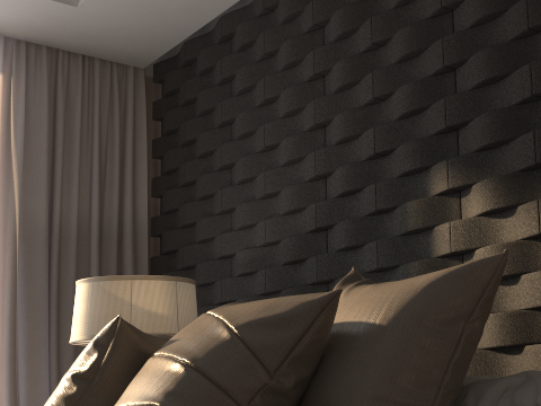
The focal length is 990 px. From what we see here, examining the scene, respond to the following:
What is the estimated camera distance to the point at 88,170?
5190mm

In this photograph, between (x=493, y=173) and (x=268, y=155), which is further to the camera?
(x=268, y=155)

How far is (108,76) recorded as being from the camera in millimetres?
5304

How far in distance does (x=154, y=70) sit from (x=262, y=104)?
1205mm

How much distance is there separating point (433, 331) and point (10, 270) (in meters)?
2.98

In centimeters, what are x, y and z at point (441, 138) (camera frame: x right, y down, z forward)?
(54, -21, 314)

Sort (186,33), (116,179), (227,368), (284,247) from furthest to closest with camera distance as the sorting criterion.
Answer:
1. (116,179)
2. (186,33)
3. (284,247)
4. (227,368)

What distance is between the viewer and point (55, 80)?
5163 mm

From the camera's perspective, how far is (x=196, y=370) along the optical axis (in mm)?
2221

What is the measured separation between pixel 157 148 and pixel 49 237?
0.67m

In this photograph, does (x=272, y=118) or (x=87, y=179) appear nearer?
(x=272, y=118)

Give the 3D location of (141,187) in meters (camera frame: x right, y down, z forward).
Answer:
(-0.64, -0.08, 5.28)

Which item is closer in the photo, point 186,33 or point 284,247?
point 284,247

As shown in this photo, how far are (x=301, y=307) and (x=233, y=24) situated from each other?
8.37ft

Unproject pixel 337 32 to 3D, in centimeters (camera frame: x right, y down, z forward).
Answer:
(25, -63, 371)

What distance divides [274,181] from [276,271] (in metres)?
0.37

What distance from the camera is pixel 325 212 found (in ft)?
12.1

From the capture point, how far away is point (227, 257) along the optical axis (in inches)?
176

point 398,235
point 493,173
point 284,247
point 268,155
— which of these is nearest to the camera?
point 493,173

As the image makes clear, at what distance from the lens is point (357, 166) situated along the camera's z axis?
11.6 feet

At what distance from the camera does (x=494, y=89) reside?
9.63ft

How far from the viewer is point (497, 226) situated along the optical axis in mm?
2867

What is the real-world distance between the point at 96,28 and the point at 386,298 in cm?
299
